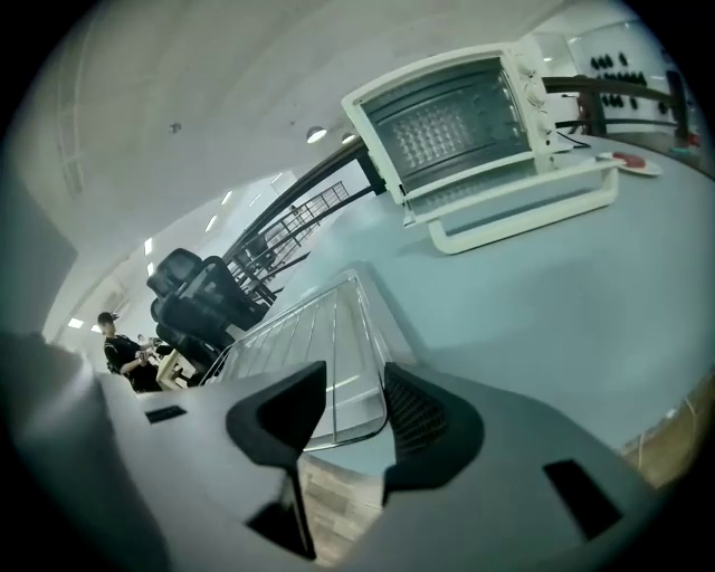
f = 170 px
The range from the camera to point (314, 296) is 10.4 in.
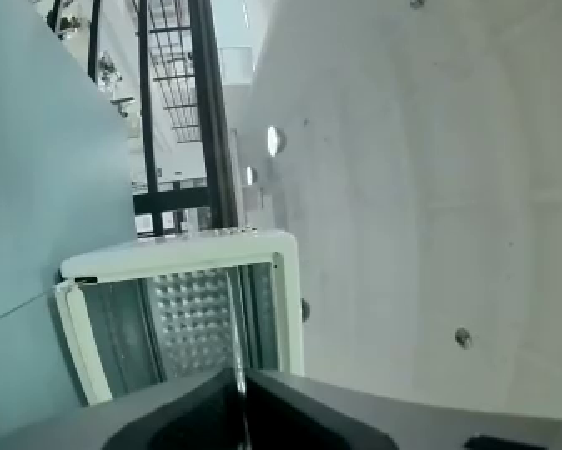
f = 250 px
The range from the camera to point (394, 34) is 105.9 in.
